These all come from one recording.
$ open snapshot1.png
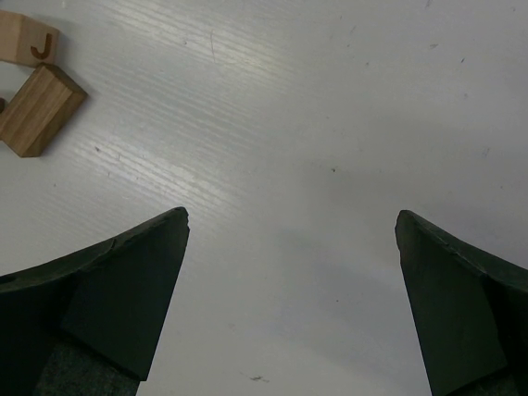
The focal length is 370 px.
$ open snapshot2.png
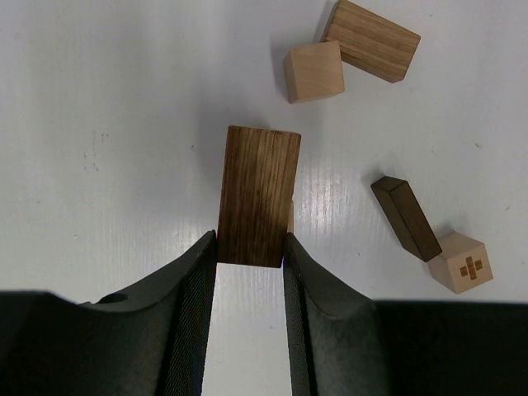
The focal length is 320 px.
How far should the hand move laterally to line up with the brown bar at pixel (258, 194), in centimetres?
0.4 centimeters right.

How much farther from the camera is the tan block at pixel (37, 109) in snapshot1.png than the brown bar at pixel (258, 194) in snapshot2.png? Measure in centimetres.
10.4 centimeters.

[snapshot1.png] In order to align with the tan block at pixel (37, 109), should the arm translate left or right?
Left.

